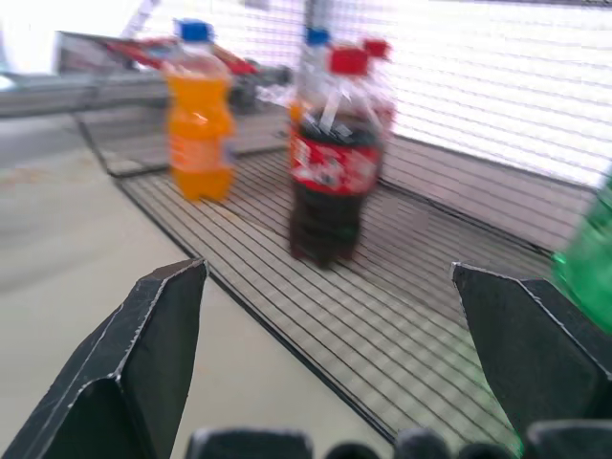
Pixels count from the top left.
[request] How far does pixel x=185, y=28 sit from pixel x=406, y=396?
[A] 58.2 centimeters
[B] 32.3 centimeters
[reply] B
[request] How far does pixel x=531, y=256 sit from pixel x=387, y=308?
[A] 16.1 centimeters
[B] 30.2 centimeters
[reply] A
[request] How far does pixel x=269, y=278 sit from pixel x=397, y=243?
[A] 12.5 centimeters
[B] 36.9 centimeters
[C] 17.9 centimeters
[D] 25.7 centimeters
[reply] A
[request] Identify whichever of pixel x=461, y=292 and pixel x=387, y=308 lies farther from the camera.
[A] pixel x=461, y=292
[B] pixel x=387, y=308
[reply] B
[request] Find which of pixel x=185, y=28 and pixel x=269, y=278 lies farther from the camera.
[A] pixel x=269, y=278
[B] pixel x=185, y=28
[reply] B
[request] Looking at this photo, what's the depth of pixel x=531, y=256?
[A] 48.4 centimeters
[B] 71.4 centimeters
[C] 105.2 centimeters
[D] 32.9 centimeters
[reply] D
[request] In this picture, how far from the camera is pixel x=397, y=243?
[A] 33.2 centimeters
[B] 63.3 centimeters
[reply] A
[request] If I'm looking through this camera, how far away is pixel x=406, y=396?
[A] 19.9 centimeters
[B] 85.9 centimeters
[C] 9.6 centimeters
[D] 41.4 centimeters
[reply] A
